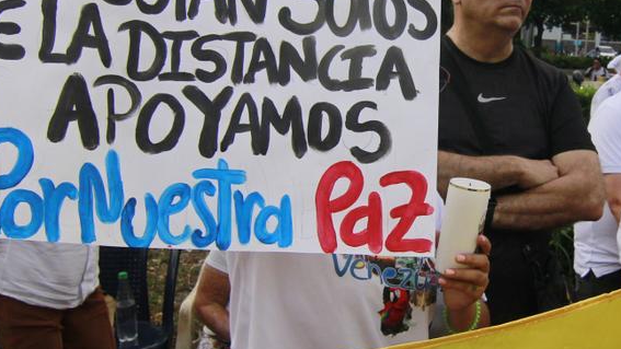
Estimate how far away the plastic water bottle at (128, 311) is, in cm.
387.7
